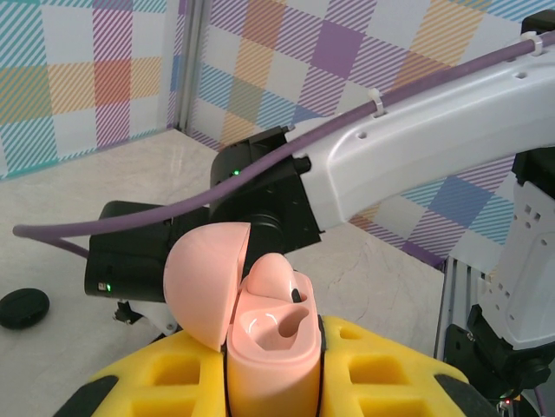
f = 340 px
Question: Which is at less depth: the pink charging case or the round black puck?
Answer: Closer: the pink charging case

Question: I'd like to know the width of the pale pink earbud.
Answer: My estimate is 0.012 metres.

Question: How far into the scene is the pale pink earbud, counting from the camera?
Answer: I'd say 0.086 metres.

